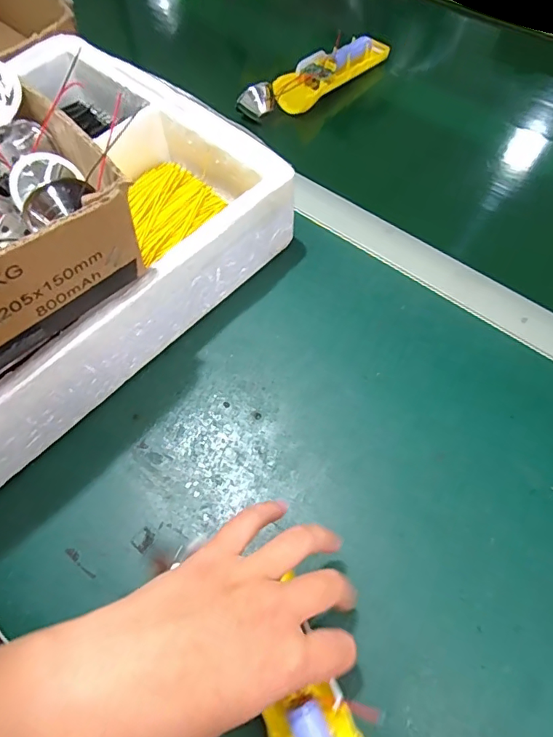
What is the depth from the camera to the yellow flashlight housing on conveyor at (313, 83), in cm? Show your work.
Edges: (245, 116), (384, 43)
Physical span across the line of sight ~ 18.2 cm
Span in pixels = sqrt((384 - 245)**2 + (116 - 43)**2) = 157 px
Focal length ~ 460 px
Depth = focal length * physical span / span in pixels = 460 * 18.2 / 157 = 53.3 cm
